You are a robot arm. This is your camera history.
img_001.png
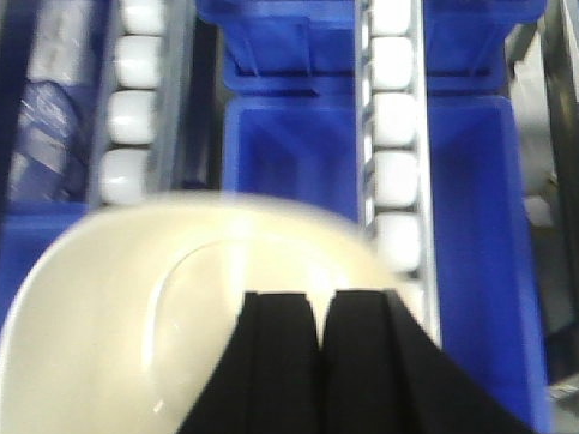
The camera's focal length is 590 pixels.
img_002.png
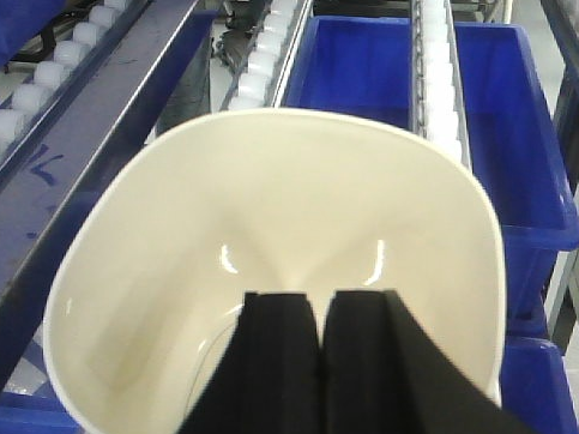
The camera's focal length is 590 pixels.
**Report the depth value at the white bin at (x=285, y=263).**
0.294 m

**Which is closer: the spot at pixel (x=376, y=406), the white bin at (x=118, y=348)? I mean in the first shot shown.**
the spot at pixel (x=376, y=406)

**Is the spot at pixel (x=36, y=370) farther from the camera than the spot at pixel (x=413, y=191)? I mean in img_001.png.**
no

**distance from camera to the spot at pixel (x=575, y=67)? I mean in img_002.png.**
0.522 m

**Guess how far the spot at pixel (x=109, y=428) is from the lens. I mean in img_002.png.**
0.211 m

